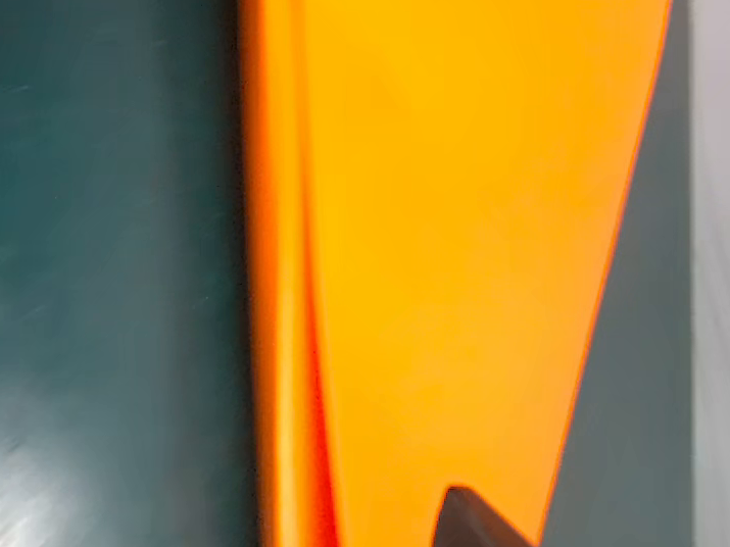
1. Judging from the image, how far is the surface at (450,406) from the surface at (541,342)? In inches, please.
2.6 inches
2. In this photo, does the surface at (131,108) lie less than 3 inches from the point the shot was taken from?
No
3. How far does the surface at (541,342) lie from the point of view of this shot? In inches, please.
12.3 inches
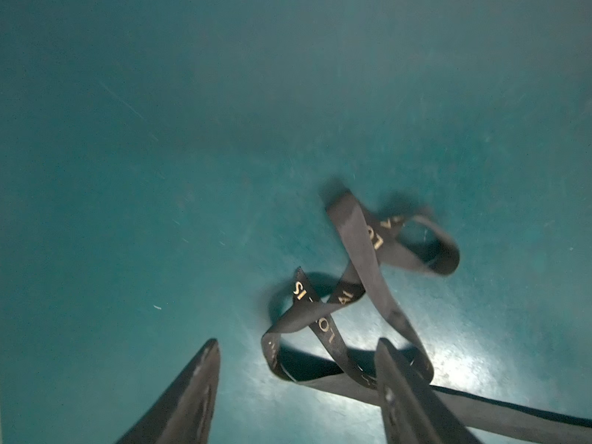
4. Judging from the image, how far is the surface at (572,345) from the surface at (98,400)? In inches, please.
17.0 inches
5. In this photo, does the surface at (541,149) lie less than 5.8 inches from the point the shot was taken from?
No
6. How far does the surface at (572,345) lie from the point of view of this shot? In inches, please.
8.6 inches
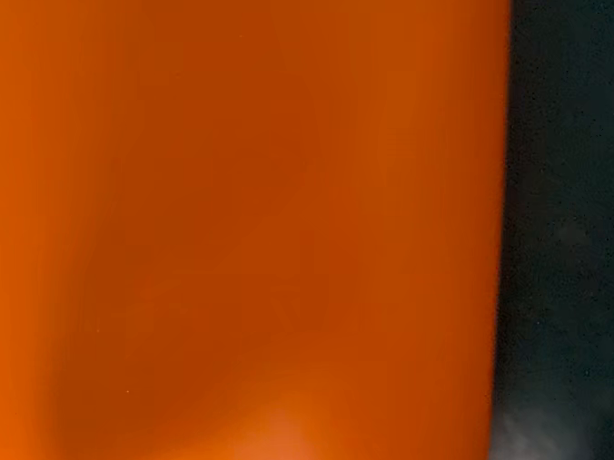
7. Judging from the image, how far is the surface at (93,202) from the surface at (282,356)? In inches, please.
1.6 inches
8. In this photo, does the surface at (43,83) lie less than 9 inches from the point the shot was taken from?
Yes
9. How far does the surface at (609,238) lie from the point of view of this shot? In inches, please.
4.1 inches
